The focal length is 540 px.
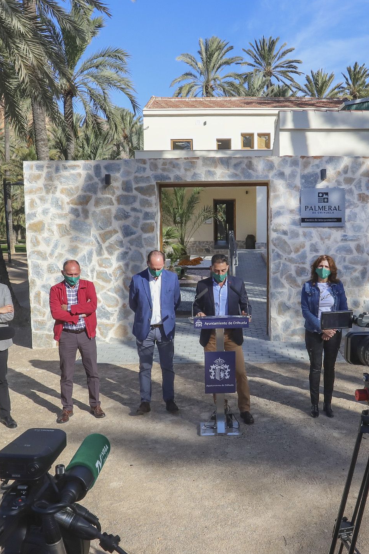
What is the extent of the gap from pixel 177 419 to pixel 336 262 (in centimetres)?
466

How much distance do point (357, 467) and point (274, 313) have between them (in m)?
4.70

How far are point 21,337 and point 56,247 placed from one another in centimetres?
208

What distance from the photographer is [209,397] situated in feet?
22.4

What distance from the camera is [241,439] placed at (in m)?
5.49

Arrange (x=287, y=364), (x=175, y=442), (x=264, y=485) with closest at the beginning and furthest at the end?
1. (x=264, y=485)
2. (x=175, y=442)
3. (x=287, y=364)

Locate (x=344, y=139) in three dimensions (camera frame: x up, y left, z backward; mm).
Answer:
(4625, -5388, -18479)

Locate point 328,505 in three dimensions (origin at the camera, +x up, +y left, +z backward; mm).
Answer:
(-1764, -1113, -4148)

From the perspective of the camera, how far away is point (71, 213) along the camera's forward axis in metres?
9.45

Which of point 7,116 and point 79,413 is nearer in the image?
point 79,413

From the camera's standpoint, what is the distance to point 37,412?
6.35 meters

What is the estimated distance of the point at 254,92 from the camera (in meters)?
37.6

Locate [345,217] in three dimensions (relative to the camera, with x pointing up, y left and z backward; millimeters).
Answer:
(1001, -2710, -9231)

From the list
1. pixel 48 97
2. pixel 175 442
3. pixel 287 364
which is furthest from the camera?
pixel 48 97

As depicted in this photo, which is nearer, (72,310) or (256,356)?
(72,310)

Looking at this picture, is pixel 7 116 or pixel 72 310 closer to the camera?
pixel 72 310

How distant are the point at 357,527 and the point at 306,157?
7.49 m

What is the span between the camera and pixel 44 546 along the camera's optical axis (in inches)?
59.6

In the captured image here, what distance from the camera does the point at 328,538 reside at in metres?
3.71

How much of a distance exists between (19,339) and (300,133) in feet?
40.2

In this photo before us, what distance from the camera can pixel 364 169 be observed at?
9.23 metres

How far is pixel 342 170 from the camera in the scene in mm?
9239

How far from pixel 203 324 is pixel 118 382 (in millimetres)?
2554
